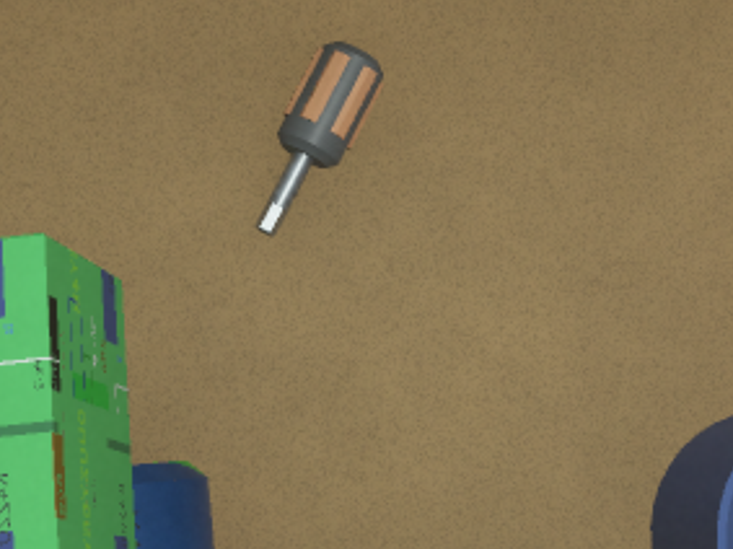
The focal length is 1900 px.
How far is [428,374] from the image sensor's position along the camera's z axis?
672 mm

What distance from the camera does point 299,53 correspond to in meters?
0.68

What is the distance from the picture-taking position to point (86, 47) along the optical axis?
0.67 meters

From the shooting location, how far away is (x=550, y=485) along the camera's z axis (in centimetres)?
67.1
